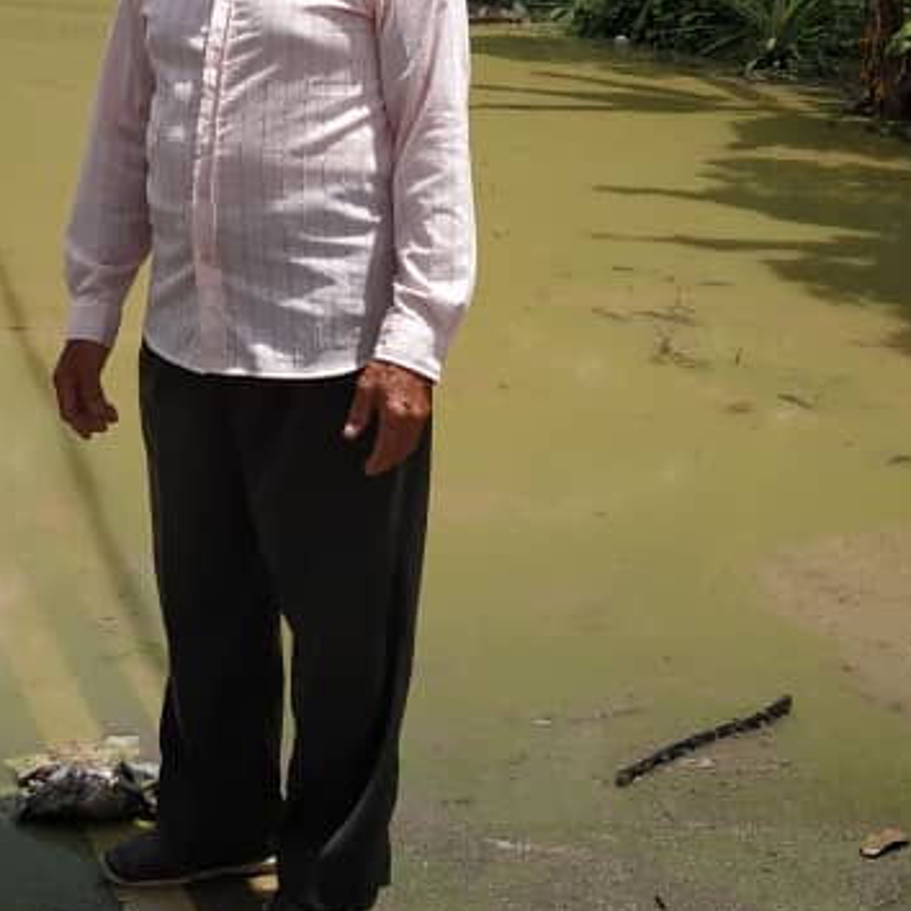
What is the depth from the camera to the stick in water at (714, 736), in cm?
403.1
